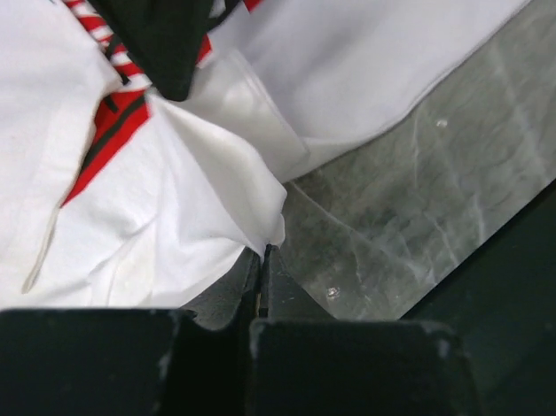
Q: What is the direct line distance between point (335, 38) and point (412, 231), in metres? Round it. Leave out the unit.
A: 0.13
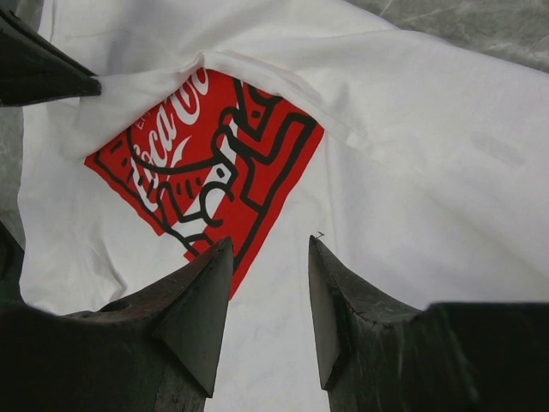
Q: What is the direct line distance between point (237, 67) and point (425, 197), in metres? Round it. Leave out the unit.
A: 0.18
